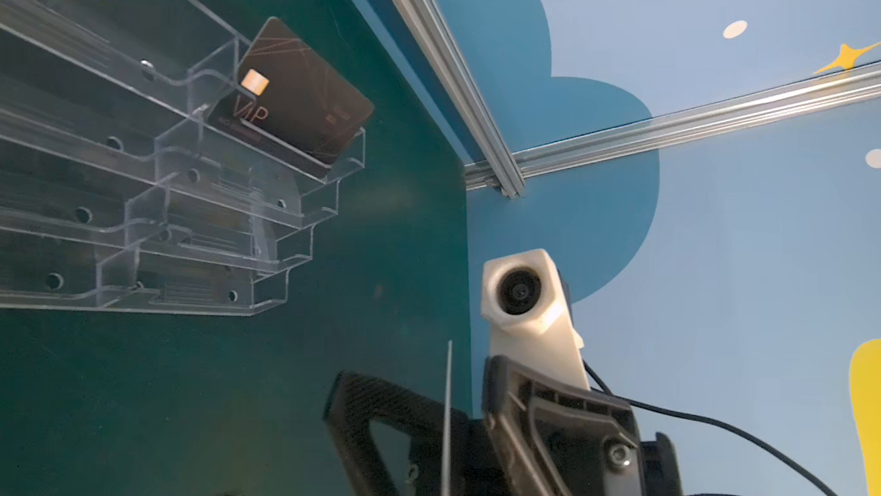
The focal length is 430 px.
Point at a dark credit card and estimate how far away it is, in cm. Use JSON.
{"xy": [304, 115], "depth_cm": 23.3}
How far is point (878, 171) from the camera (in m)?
0.600
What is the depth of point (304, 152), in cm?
24.9
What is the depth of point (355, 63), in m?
0.466
